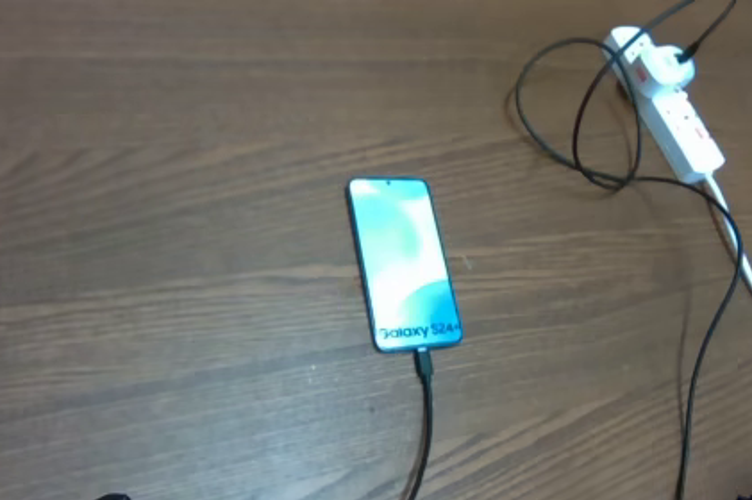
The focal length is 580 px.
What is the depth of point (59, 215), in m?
0.42
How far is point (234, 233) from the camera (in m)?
0.46
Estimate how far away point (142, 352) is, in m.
0.40
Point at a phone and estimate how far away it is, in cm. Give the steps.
Position in the image: (413, 311)
Edges: (362, 269), (443, 254)
Span in pixels = √((443 − 362)² + (269 − 254)²) = 82 px
True span ≈ 7.3 cm
Depth = focal length × true span / span in pixels = 580 × 7.3 / 82 = 51.6 cm
